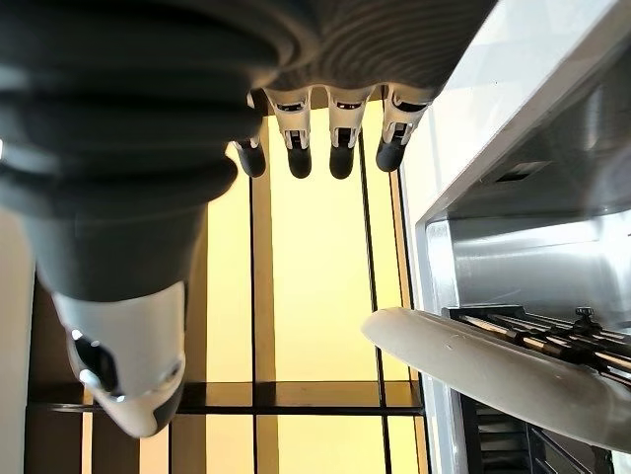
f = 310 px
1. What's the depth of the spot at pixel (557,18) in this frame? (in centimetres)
15.0 centimeters
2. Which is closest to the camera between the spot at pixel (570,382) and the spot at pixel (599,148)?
the spot at pixel (570,382)
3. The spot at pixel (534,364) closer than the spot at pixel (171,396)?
no
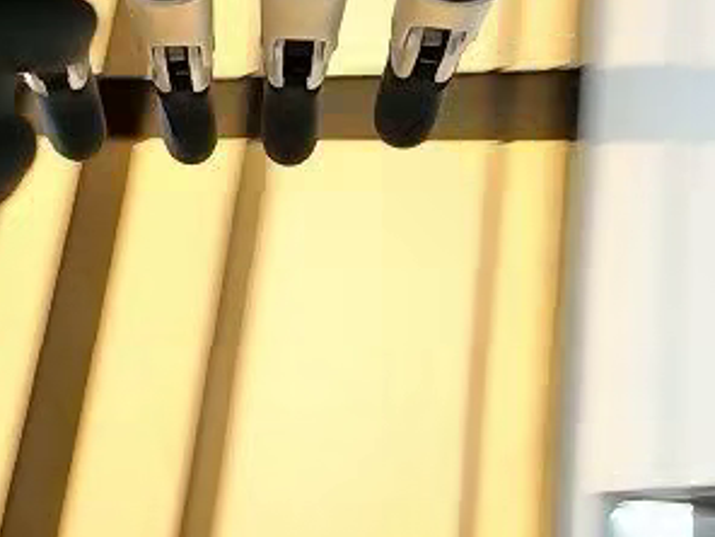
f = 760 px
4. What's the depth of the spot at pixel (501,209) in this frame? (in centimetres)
76.4 centimeters
